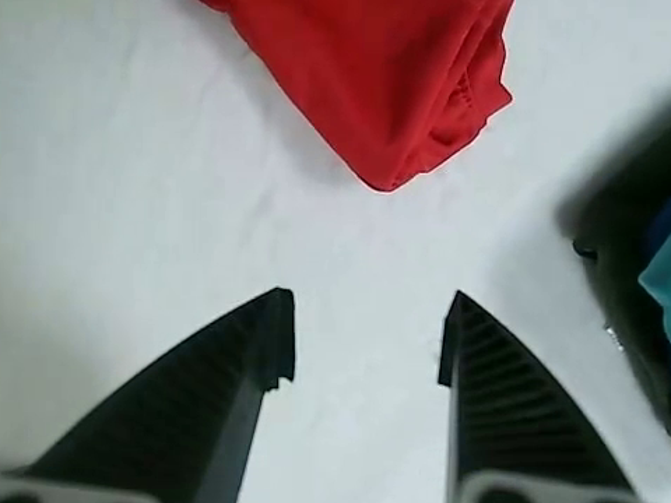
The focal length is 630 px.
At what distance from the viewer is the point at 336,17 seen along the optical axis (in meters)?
0.257

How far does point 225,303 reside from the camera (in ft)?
0.911

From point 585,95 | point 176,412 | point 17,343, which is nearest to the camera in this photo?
point 176,412

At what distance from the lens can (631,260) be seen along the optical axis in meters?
0.291

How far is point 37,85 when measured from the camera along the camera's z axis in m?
0.252

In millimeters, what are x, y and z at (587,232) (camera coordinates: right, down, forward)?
(120, -9, 302)

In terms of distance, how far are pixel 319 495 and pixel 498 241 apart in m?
0.146

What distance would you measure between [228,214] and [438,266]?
0.102 metres

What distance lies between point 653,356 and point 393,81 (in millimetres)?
184

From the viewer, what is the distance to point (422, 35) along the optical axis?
0.253 metres

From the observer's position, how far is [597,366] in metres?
0.326

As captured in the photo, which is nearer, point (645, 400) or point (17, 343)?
point (17, 343)

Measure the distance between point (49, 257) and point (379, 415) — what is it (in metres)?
0.162

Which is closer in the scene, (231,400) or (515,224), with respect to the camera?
(231,400)

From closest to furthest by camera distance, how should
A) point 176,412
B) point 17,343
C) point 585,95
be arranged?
point 176,412 < point 17,343 < point 585,95

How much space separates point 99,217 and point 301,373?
111 millimetres

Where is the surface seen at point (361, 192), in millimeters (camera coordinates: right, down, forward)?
(12, -27, 288)

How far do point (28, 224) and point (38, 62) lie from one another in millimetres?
66

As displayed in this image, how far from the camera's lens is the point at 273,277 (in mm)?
282

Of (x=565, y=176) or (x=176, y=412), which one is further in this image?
(x=565, y=176)

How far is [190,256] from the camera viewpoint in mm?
272

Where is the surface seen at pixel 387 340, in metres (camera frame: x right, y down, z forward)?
(0.025, 0.041, 0.297)

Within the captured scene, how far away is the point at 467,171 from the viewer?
0.983 ft
